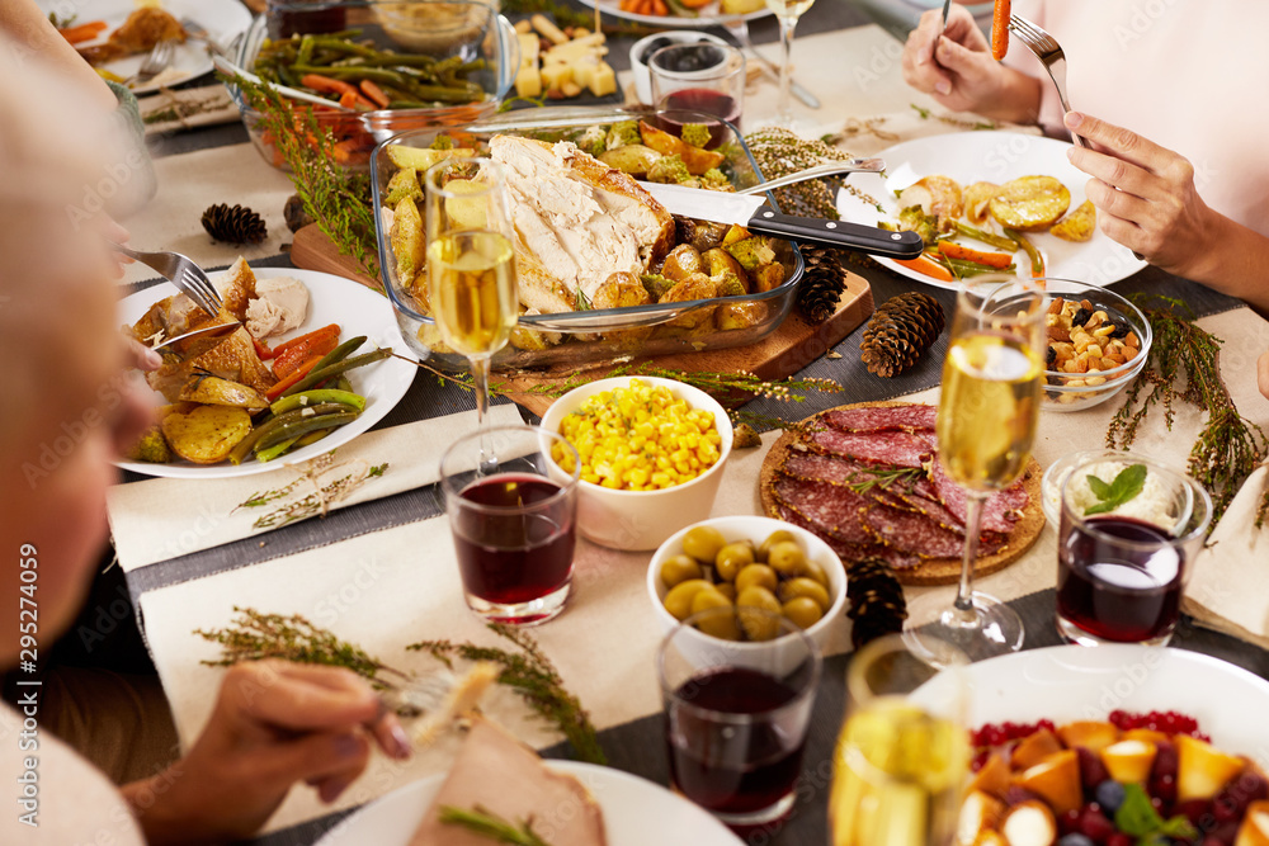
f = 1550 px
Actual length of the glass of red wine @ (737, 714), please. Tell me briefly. Estimated 0.114 meters.
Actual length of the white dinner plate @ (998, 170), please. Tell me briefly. Estimated 0.273 meters.
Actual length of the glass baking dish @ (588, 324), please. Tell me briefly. Estimated 0.305 meters.
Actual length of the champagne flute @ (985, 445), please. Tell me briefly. Estimated 0.207 meters.
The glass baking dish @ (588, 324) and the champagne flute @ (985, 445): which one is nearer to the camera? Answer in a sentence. The champagne flute is in front.
